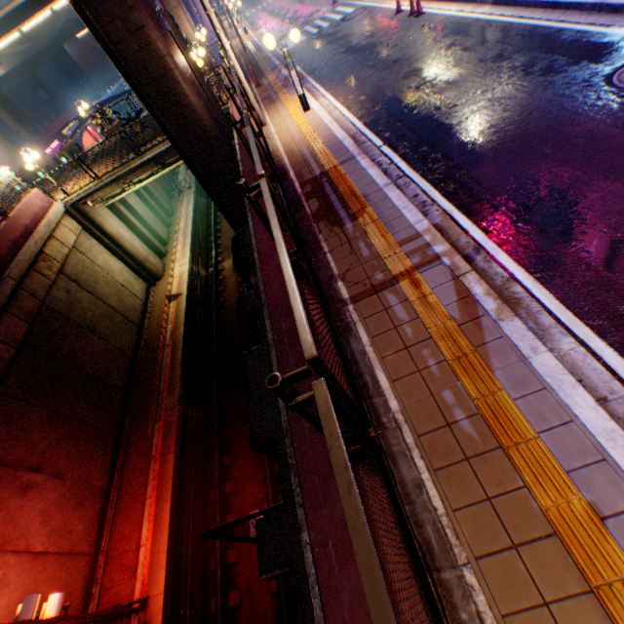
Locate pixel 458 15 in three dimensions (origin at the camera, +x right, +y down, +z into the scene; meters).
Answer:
(5.03, -10.18, 10.70)

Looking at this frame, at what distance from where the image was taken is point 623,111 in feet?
16.9

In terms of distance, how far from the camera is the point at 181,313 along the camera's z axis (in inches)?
663

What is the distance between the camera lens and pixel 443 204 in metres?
5.50

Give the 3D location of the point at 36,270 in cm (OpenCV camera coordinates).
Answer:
(-1117, -168, 1265)

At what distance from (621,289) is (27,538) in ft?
47.2

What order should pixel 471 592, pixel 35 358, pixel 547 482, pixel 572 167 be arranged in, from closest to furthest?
pixel 471 592 < pixel 547 482 < pixel 572 167 < pixel 35 358

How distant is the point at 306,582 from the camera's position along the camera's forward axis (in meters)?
3.01

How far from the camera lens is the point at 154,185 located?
2567cm

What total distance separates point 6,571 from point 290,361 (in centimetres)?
1114

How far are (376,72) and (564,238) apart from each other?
948cm

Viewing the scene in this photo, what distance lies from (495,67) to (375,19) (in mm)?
10455

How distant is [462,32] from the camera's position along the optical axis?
9664 millimetres

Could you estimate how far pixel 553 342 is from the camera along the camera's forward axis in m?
3.49

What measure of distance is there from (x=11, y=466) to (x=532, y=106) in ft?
52.7

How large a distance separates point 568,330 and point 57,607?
37.3 ft

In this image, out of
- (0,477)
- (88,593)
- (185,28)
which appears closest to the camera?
(0,477)

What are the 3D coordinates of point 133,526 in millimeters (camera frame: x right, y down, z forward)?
(-6084, 7311, 10609)

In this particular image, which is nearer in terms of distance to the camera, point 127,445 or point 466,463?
point 466,463

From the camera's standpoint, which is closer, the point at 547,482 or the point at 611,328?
the point at 547,482

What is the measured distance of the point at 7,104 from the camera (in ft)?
145

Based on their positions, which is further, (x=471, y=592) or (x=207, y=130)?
(x=207, y=130)

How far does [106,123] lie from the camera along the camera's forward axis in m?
20.6
